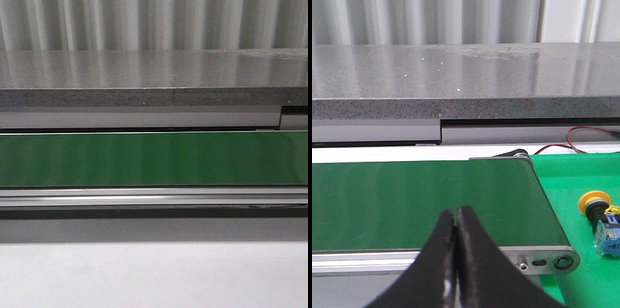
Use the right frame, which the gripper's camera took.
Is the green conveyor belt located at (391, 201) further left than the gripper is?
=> Yes.
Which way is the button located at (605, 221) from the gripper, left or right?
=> right
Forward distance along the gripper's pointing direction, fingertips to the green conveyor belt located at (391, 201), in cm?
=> 18.2
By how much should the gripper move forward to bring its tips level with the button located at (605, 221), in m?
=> 0.197
